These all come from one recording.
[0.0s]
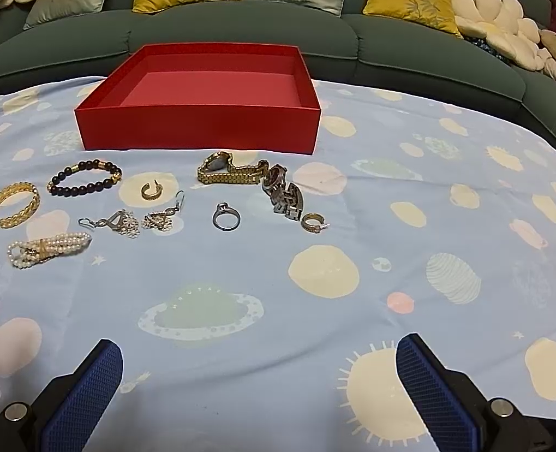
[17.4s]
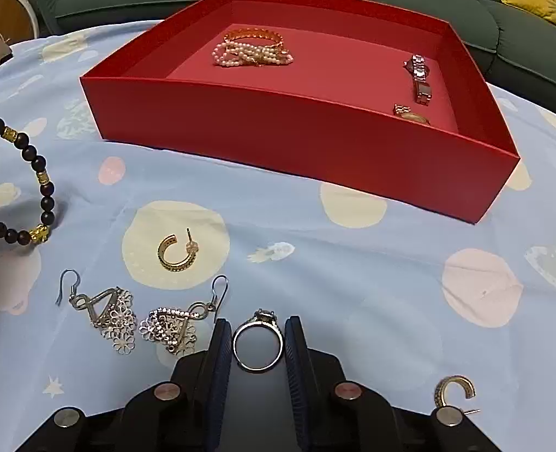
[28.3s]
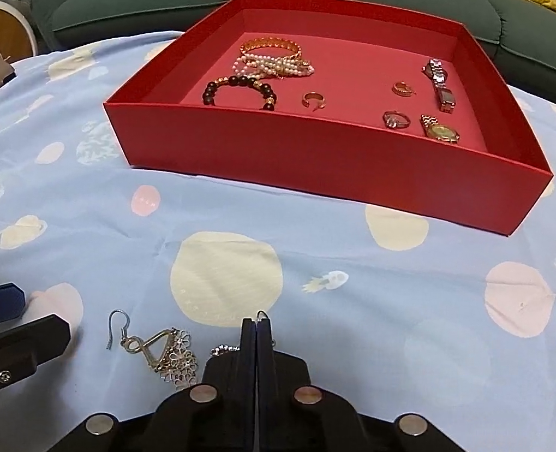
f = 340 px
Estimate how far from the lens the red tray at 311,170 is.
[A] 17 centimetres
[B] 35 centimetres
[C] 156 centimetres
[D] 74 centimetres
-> A
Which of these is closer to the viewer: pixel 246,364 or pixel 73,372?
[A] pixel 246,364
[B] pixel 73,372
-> A
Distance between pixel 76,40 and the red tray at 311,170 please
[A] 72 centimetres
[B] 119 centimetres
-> B
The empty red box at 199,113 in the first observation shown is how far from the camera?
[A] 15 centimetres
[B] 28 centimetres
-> B
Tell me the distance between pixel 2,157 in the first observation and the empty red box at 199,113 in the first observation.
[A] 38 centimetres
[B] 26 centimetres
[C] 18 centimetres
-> B
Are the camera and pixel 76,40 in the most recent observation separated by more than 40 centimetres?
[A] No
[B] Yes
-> B
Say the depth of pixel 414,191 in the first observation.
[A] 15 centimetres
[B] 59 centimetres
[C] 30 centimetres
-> C
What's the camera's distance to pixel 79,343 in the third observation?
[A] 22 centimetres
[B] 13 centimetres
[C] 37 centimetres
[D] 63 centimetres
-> B
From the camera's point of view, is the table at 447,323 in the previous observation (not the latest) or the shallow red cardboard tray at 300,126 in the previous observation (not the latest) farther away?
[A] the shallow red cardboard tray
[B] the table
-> A
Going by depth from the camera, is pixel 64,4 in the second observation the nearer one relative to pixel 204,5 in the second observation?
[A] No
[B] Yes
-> A
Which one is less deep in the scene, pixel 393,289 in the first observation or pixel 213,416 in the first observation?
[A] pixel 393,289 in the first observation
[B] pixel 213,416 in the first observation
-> B
